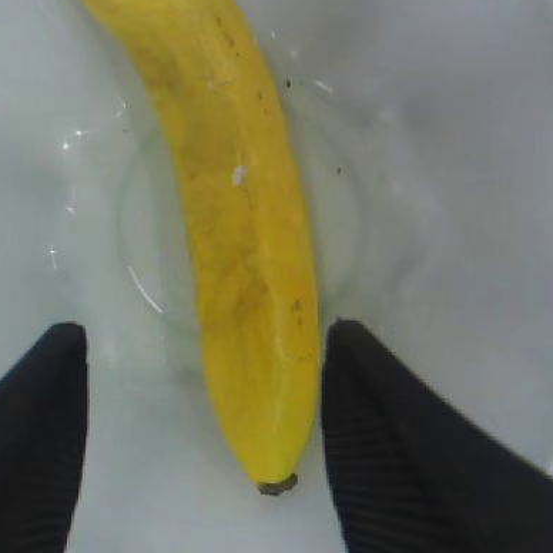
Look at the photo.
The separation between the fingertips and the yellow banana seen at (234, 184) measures 0.101m.
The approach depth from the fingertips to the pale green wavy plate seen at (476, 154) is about 0.135m.
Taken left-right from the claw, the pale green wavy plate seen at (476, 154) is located 0.097m to the right.
